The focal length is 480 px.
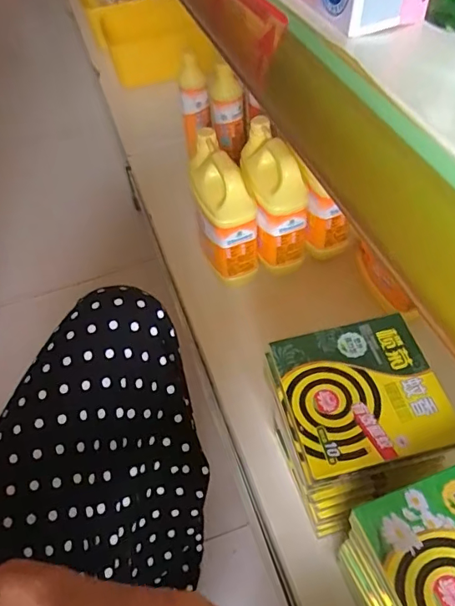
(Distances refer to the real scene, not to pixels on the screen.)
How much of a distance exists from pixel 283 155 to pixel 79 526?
20.30 inches

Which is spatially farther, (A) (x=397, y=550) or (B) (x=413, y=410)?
(B) (x=413, y=410)

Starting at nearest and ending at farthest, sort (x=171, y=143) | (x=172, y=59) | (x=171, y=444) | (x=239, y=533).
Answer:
(x=171, y=444), (x=239, y=533), (x=171, y=143), (x=172, y=59)

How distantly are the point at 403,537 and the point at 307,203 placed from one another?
1.589ft

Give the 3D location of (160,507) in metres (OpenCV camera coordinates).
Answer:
(-0.065, 0.199, 0.463)

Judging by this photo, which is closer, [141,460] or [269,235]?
[141,460]

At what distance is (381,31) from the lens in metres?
0.203

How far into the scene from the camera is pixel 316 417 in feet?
1.411

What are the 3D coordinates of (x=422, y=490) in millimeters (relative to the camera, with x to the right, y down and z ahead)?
(145, 140, 357)

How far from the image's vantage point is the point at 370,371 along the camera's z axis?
45.0 cm

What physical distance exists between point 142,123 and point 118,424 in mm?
1104

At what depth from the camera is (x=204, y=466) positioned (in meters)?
0.461

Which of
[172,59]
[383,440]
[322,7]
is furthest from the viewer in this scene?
[172,59]

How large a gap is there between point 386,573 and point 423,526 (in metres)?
0.042

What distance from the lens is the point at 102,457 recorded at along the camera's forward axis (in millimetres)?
412

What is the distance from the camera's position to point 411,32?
8.25 inches

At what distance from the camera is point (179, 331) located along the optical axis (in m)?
0.772

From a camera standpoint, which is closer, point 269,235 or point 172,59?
point 269,235

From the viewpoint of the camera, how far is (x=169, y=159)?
1102 mm

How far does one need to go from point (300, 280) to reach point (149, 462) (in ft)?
1.598

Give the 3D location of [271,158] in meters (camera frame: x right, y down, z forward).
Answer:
(0.063, -0.206, 0.701)

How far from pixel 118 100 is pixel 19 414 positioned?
1.187m

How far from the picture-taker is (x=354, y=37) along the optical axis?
201mm
